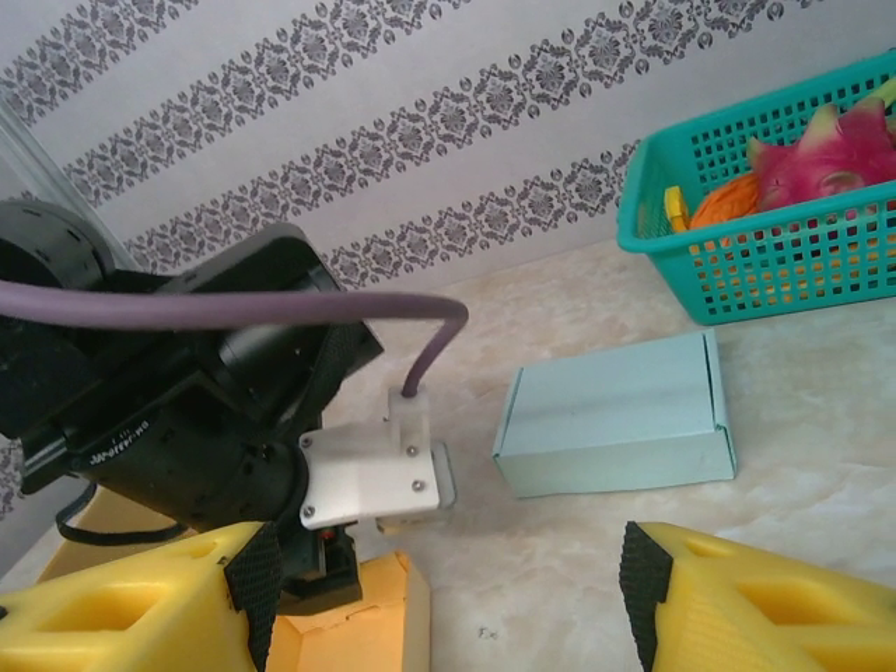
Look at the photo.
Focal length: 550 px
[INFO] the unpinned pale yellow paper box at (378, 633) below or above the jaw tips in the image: below
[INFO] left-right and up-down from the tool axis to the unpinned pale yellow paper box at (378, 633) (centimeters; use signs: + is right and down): (-5, 25)
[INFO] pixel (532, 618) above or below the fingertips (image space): below
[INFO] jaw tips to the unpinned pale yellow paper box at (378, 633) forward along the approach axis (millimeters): 171
